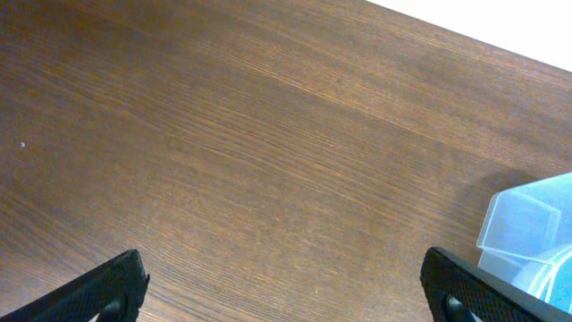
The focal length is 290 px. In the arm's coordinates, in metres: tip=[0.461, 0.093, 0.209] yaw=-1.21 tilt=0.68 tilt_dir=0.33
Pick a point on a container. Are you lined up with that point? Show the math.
Container: at (525, 237)
Spot straight below the gripper: (280, 239)
Error right in the image ≈ 0.259 m
Error up in the image ≈ 0.004 m
Image right, in the arm's axes = (cos(yaw), sin(yaw)) = (cos(-1.21), sin(-1.21)) = (0.353, -0.936)
Image up, in the arm's axes = (-sin(yaw), cos(yaw)) = (0.936, 0.353)
Move = error right · image right + error up · image up = 0.259 · (0.353, -0.936) + 0.004 · (0.936, 0.353) = (0.095, -0.241) m
Target = tip + move = (0.461, 0.093) + (0.095, -0.241) = (0.556, -0.148) m
Length of the move = √(0.095² + (-0.241)²) = 0.259 m
Lined up (within 0.02 m)? 0.259 ≥ 0.02, so no
